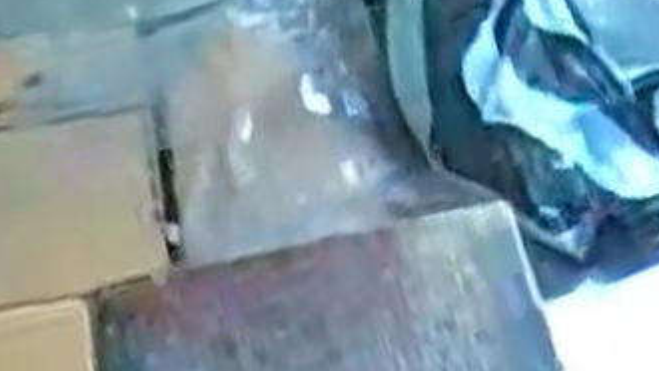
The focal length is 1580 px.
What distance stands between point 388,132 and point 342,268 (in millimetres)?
144

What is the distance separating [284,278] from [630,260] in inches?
6.40

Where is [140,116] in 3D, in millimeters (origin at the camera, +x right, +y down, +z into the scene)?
(-95, -35, 814)

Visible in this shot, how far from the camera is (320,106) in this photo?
31.30 inches

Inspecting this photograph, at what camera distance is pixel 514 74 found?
726 millimetres

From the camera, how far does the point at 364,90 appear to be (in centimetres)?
79.4

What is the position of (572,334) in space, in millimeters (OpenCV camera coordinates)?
(106, 65, 690)

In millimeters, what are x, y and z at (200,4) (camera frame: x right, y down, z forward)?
(-68, -96, 844)

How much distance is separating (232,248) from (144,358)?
0.474 feet

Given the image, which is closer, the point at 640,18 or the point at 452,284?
the point at 452,284

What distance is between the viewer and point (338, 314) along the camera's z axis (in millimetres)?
636

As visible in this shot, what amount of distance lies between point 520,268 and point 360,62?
19.6 cm

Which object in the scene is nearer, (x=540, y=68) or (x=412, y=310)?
(x=412, y=310)

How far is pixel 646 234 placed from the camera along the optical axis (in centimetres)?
69.9

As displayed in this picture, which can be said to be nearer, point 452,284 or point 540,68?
point 452,284

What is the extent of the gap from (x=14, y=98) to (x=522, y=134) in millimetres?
267

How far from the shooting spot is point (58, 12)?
83.3 centimetres

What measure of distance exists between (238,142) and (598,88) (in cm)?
18.6

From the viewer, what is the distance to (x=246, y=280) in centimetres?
64.6

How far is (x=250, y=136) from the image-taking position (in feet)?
2.60

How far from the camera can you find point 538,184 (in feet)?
2.31
